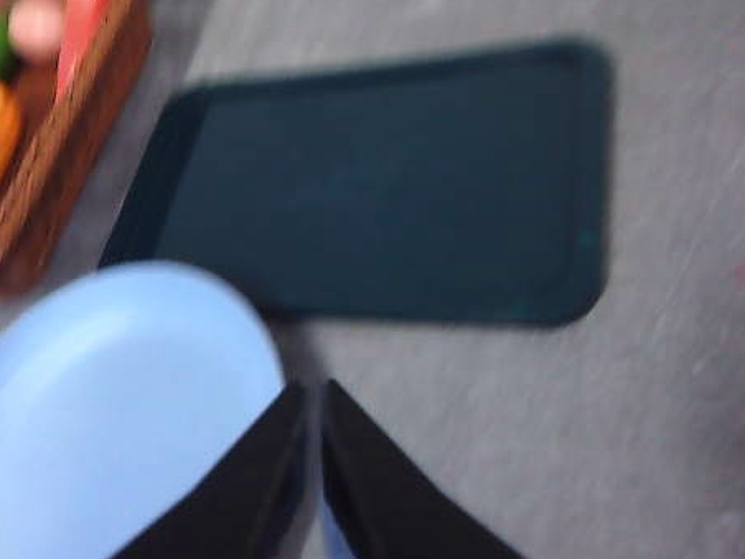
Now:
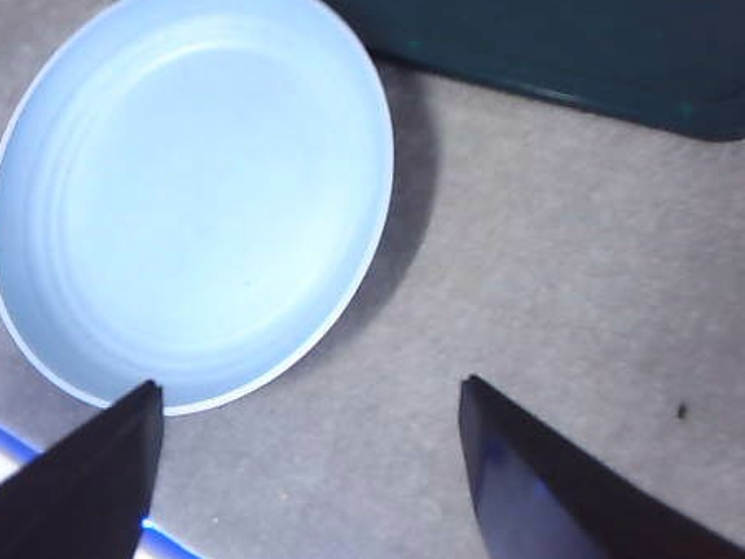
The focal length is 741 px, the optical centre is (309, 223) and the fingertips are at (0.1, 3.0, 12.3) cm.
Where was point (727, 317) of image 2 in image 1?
[610, 481]
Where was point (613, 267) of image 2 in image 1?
[501, 457]
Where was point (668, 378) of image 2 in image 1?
[576, 553]
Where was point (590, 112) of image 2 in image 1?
[449, 323]
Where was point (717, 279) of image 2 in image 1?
[591, 448]
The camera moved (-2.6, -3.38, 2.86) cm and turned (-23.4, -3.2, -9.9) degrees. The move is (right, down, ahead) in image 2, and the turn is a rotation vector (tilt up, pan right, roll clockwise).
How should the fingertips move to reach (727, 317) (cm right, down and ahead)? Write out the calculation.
Match in image 1: (610, 481)
Lens distortion: small
Without the rotation = (610, 481) rotated by (23.4, 3.2, 9.9) degrees = (616, 221)
Disparity in x = 616 − 727 = -111 px
Pixels from centre = 616 − 309 = 307 px
Depth = (focal length × move right − pixels from centre × move ahead) / disparity = (741 × (-2.6) − 307 × 2.86) / (-111) = (-1926.6 − 878.02) / (-111) = -2804.62 / (-111) = 25.3 cm
Right of the camera ≈ 14.1 cm
Down from the camera ≈ 3.2 cm
Offset = (right, down, depth) − fingertips = (14.1, 3.2, 25.3) − (0.1, 3.0, 12.3) = (14.0, 0.2, 13.0) cm
Between the fingers? no
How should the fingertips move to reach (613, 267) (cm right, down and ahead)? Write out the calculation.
Match in image 1: (501, 457)
Lens distortion: small
Without the rotation = (501, 457) rotated by (23.4, 3.2, 9.9) degrees = (519, 181)
Disparity in x = 519 − 613 = -94 px
Pixels from centre = 519 − 309 = 210 px
Depth = (focal length × move right − pixels from centre × move ahead) / disparity = (741 × (-2.6) − 210 × 2.86) / (-94) = (-1926.6 − 600.6) / (-94) = -2527.2 / (-94) = 26.9 cm
Right of the camera = (x − centre x) × depth / focal length = (613 − 309) × 26.9 / 741 = 11.0 cm
Down from the camera = (y − centre y) × depth / focal length = (267 − 223) × 26.9 / 741 = 1.6 cm
Offset = (right, down, depth) − fingertips = (11.0, 1.6, 26.9) − (0.1, 3.0, 12.3) = (10.9, -1.4, 14.6) cm
Between the fingers? no
